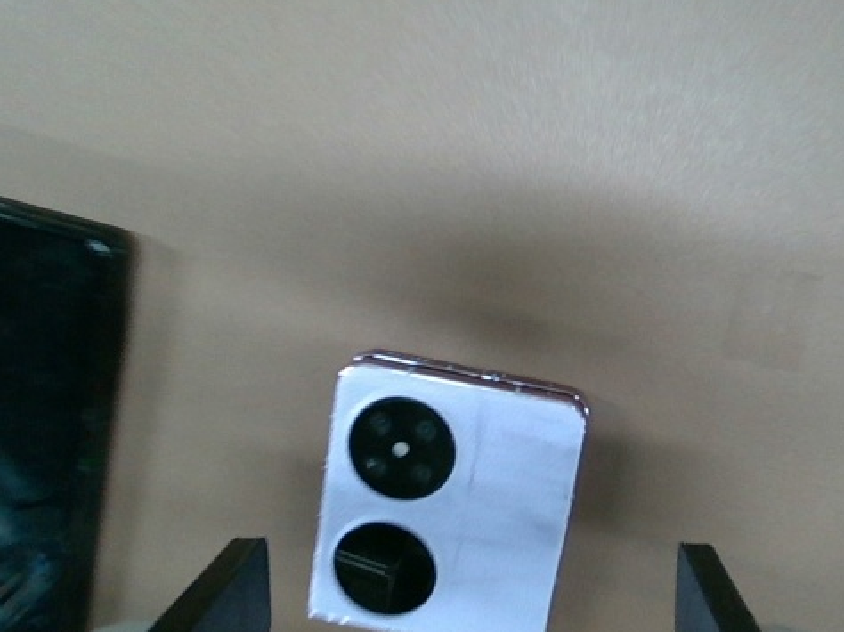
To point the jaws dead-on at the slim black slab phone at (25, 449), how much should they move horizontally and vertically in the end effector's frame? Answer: 146 mm left, then 9 mm up
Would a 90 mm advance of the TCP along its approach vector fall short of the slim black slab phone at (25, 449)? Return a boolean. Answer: False
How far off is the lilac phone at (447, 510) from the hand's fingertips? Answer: Approx. 35 mm
